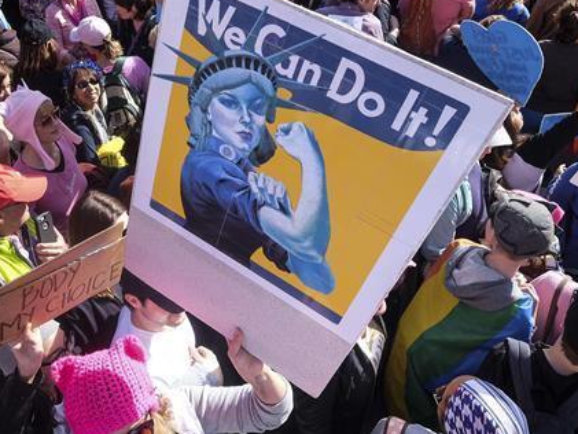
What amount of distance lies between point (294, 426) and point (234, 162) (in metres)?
1.67

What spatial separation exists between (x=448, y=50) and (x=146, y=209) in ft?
10.3

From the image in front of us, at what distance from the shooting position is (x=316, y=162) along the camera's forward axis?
1.51 metres

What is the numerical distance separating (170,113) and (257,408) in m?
1.07

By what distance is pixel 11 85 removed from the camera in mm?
4037

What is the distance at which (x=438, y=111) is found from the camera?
1.30 m

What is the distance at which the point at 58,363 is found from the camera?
5.90ft

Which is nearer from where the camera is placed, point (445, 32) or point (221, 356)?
point (221, 356)

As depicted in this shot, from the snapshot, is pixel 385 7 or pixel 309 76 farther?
pixel 385 7

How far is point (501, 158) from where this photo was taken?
11.7 feet

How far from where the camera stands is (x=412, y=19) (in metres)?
5.15

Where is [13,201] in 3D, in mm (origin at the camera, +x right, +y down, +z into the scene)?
(-1156, -65, 2375)

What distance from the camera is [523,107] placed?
4.33 meters

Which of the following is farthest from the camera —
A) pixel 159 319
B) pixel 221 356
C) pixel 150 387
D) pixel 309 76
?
pixel 221 356

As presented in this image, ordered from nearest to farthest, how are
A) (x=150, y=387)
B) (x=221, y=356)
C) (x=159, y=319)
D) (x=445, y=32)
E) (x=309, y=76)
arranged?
(x=309, y=76) < (x=150, y=387) < (x=159, y=319) < (x=221, y=356) < (x=445, y=32)

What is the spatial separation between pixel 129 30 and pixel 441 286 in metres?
3.93

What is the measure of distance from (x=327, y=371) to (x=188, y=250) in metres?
0.55

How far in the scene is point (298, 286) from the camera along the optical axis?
1.69 meters

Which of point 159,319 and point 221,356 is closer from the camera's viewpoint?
point 159,319

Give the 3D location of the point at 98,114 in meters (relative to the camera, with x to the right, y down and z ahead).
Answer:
(-1.25, -0.67, 3.70)

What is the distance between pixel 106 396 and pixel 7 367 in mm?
662

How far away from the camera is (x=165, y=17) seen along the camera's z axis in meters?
1.63

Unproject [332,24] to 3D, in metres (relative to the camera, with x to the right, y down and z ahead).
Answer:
(0.10, -0.45, 1.35)
